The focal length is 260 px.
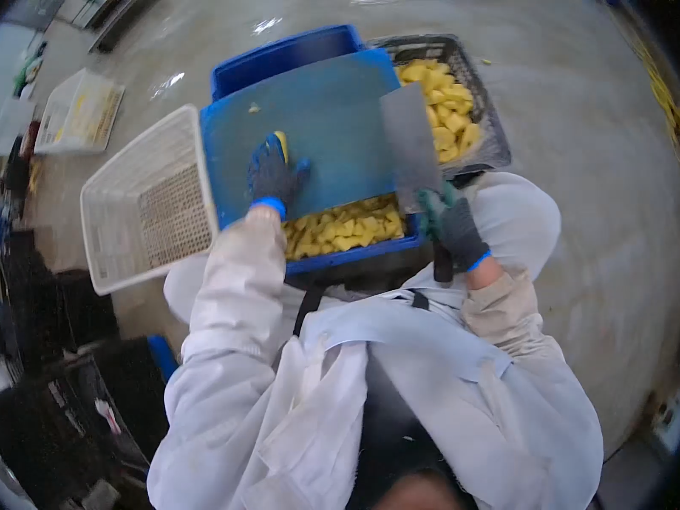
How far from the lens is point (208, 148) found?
20.30 inches

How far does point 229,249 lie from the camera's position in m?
0.317

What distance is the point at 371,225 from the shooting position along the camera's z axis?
0.556 meters

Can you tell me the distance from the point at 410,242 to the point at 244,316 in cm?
38.1

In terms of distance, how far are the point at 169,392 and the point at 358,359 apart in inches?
7.25

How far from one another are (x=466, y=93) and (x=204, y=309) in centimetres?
77.8

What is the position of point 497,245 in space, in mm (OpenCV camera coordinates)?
(230, -14, 331)

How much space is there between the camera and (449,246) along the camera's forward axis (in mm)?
348

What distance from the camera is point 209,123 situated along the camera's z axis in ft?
1.662

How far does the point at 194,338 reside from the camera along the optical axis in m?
0.254

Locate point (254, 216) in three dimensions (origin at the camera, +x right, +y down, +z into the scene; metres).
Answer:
(-0.125, -0.057, 0.370)

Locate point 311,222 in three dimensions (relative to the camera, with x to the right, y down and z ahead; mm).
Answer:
(-66, -77, 605)

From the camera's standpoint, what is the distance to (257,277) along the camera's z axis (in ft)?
1.021

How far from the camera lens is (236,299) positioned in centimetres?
27.8

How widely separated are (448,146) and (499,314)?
1.687ft

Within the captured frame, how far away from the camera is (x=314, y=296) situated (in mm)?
492

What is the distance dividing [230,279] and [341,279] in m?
0.271
